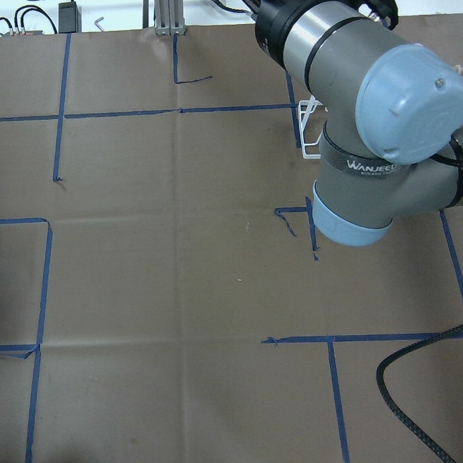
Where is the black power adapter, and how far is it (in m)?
(69, 18), 1.200 m
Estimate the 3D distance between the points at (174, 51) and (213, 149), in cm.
26.7
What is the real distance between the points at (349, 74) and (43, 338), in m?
0.649
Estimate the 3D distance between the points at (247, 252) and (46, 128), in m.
0.493
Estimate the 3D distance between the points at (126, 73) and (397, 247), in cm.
65.7
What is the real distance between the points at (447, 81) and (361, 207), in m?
0.130
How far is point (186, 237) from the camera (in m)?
0.863
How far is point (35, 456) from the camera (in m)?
0.723
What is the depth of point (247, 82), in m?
1.004
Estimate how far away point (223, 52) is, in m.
1.042
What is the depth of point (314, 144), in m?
0.929
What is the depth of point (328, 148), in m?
0.403
